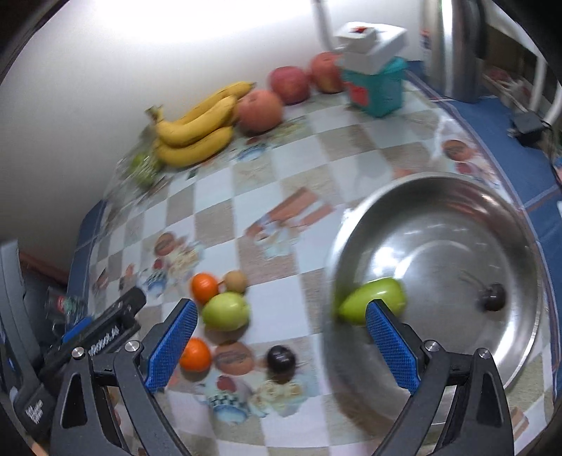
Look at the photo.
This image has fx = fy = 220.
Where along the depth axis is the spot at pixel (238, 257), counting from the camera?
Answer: 9.7 in
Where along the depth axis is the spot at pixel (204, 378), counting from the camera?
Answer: 8.0 in
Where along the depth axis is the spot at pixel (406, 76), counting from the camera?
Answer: 10.7 in
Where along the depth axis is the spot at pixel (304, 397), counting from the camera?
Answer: 6.5 in
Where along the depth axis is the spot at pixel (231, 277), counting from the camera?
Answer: 8.5 in
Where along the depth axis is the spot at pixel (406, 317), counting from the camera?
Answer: 6.4 in
